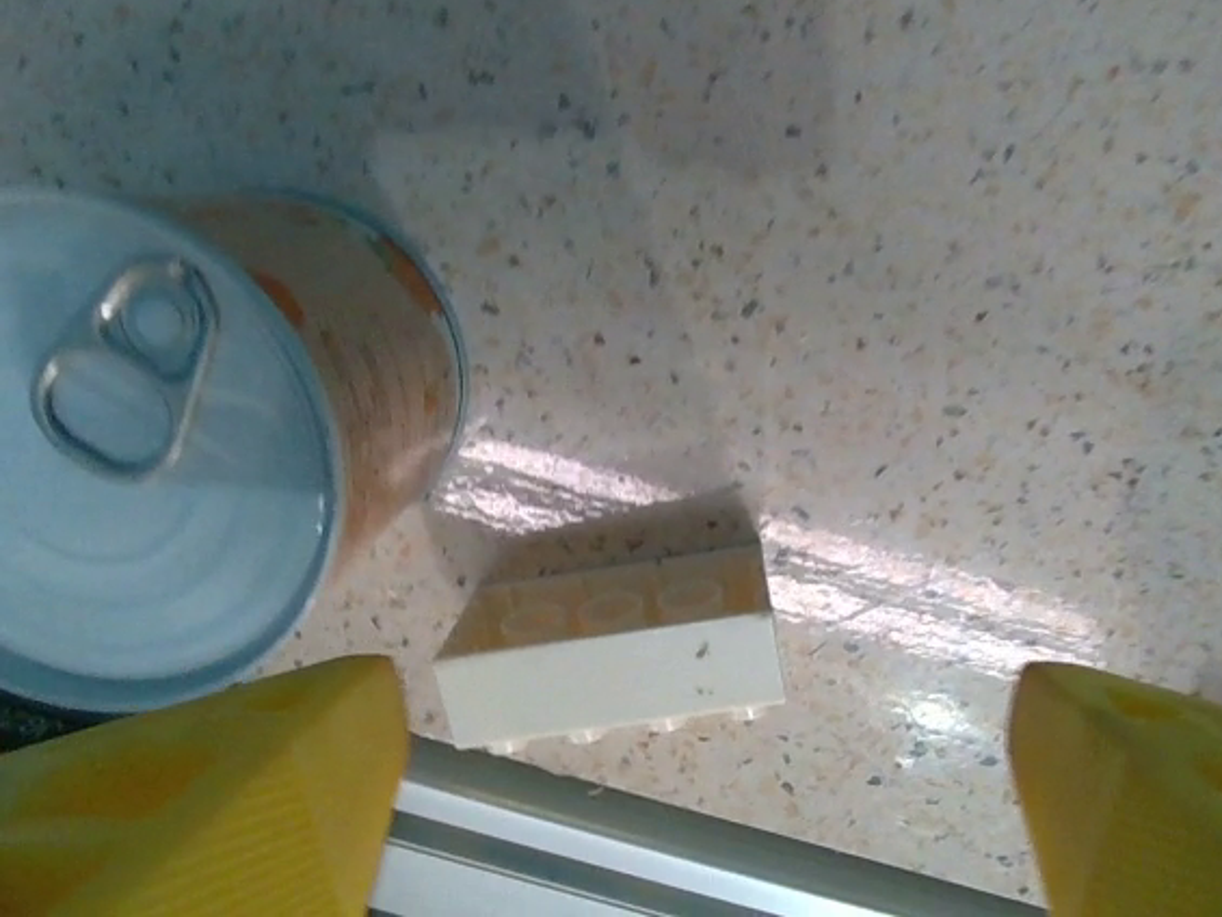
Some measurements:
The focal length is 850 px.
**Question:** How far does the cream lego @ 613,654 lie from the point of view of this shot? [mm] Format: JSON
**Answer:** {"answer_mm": 153}

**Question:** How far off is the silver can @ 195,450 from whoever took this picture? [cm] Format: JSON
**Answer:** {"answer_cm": 11.7}

